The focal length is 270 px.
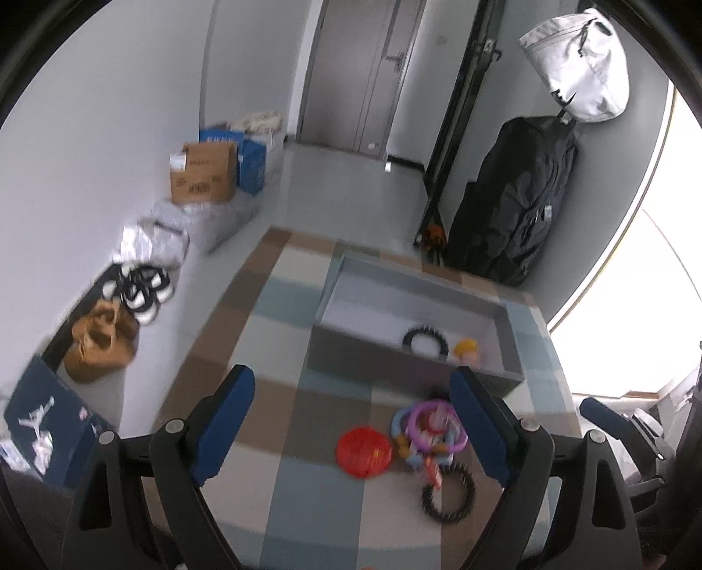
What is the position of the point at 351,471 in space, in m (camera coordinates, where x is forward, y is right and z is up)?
(0.169, 0.001, -0.126)

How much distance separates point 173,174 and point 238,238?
0.402m

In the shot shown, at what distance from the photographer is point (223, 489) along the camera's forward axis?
0.140m

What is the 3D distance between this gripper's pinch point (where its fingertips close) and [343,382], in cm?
10.6

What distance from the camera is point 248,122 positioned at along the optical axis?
111.8 centimetres

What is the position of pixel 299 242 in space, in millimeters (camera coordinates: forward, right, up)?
(364, -70, 78)

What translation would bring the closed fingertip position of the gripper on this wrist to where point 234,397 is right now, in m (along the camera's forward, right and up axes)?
(-0.044, -0.042, 0.000)

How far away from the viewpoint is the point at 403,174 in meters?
2.122

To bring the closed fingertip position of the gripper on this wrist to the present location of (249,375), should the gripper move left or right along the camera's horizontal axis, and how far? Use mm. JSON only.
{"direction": "left", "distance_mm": 41}

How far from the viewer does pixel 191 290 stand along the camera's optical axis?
797 mm

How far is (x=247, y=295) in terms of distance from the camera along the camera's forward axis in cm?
27.6

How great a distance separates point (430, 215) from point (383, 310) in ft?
3.121

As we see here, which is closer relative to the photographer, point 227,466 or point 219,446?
point 219,446

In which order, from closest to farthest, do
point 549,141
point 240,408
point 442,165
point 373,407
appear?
point 240,408 < point 373,407 < point 549,141 < point 442,165

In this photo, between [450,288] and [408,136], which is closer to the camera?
[450,288]

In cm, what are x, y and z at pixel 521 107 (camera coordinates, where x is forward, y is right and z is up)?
(61.2, 58.9, 66.3)

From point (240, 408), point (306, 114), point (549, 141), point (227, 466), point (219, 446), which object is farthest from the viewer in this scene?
point (306, 114)

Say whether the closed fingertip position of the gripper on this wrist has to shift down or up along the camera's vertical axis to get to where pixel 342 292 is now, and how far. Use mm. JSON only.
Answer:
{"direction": "up", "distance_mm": 42}

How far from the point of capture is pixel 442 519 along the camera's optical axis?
145 mm

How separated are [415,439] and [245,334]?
0.577ft

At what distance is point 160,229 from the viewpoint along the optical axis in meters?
0.817

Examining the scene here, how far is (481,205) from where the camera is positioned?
54.0cm

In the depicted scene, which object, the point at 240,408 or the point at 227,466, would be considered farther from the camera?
the point at 227,466

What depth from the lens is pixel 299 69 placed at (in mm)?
1704

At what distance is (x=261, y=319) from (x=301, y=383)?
0.259ft

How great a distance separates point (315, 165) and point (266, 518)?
2.085m

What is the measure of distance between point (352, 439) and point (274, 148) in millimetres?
1534
